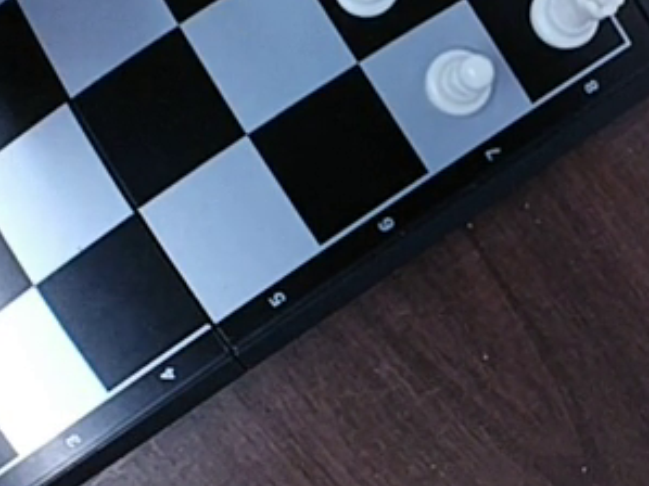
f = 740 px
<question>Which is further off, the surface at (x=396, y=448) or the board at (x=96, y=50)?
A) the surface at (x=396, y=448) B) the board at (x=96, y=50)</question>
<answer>A) the surface at (x=396, y=448)</answer>
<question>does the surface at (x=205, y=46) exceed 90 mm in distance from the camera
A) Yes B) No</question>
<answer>A) Yes</answer>
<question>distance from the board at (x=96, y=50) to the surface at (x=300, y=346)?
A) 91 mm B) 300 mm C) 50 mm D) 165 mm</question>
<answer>A) 91 mm</answer>
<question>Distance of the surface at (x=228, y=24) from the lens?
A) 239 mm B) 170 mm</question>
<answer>B) 170 mm</answer>
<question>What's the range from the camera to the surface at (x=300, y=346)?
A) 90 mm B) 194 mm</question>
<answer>B) 194 mm</answer>
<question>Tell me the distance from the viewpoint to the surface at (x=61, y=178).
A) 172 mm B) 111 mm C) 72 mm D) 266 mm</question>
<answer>A) 172 mm</answer>
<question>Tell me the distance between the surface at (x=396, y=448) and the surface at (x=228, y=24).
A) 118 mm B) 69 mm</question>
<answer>A) 118 mm</answer>
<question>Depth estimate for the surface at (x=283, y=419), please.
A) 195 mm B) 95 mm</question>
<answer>A) 195 mm</answer>
